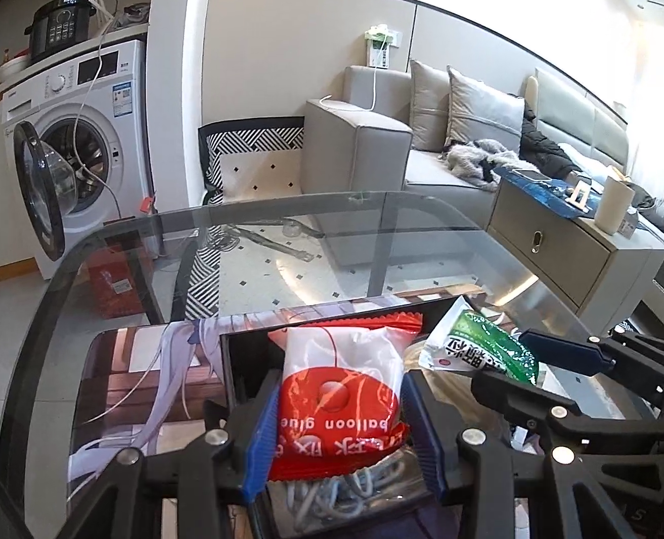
Tell me how far into the scene the black tray seen at (242, 361) sits, measured from the camera. (in cm) No need to be exact.
Answer: Approximately 19 cm
Given 47 cm, is the sofa seen at (429, 168) nearer the camera than that? True or false?
Answer: False
Depth of the green packet seen at (480, 351) from the viewer, in cm? No need to be exact.
Answer: Approximately 14 cm
How much farther off is the point at (88, 194) than the point at (220, 484), in cm? No need to be exact.
Answer: Approximately 78 cm
Find the distance between the point at (367, 391) and the camera. (in cm) No need to be exact.
Answer: Approximately 10 cm
Can you estimate how far the black tray seen at (242, 361) is from the green packet seen at (480, 351), in cm? No need to be exact.
Answer: Approximately 14 cm
Say the depth of the point at (476, 355). (in cm) No need to be exact.
Answer: Approximately 13 cm
